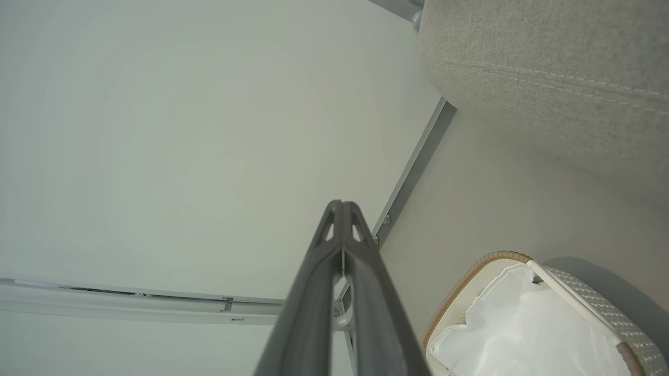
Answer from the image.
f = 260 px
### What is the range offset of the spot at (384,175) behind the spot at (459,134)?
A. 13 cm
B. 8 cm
A. 13 cm

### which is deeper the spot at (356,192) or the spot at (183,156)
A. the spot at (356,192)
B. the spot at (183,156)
A. the spot at (356,192)

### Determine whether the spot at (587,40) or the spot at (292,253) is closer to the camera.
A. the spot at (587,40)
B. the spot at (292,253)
A. the spot at (587,40)

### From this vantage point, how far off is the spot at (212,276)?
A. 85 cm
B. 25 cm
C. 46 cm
A. 85 cm

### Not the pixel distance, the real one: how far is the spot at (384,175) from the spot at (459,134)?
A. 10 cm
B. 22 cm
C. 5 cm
B. 22 cm

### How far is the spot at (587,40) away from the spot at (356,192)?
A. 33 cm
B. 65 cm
B. 65 cm

